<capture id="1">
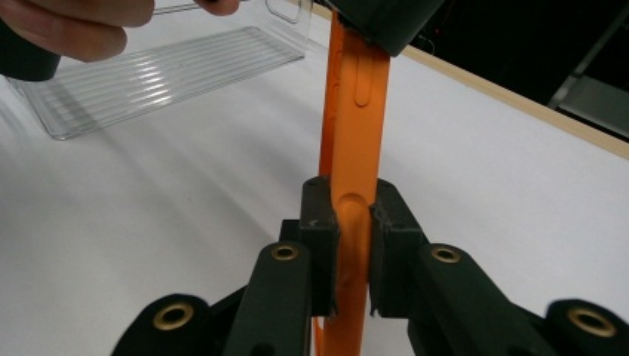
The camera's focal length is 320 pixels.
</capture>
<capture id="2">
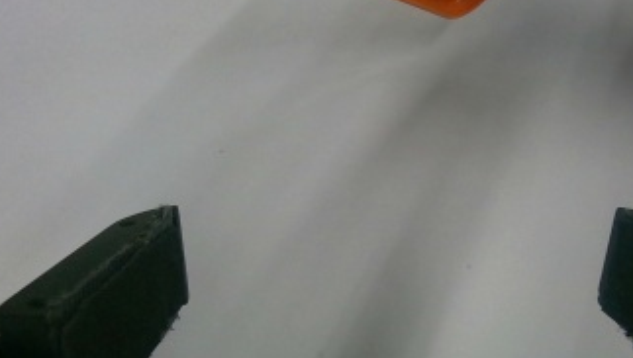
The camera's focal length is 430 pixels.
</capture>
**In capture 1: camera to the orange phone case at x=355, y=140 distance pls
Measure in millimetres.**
80 mm

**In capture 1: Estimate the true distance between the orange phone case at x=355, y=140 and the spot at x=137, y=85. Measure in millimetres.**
272 mm

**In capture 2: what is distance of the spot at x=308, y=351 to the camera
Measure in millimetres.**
164 mm

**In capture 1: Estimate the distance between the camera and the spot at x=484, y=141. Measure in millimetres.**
295 mm

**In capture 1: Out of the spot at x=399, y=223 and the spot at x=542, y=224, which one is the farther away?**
the spot at x=542, y=224

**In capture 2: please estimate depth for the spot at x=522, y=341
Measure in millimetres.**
165 mm

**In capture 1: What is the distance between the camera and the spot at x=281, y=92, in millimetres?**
307 mm

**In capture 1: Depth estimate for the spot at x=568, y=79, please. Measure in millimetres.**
1241 mm

